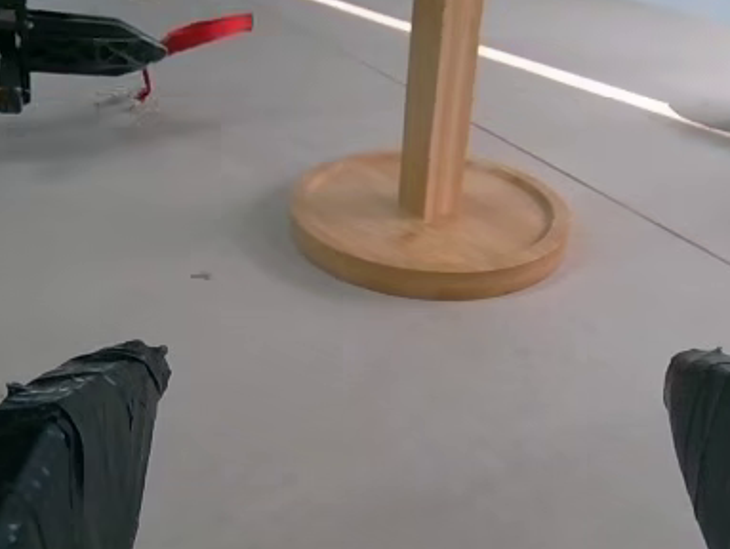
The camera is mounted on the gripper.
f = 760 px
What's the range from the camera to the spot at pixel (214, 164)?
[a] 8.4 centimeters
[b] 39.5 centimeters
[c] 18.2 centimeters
[b]

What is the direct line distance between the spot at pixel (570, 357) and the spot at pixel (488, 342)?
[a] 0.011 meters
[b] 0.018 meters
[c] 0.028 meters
[c]

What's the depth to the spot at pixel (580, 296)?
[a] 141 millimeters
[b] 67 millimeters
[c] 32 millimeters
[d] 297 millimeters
[d]

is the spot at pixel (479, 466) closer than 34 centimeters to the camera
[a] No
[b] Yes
[b]

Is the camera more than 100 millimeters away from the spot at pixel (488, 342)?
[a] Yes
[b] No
[a]

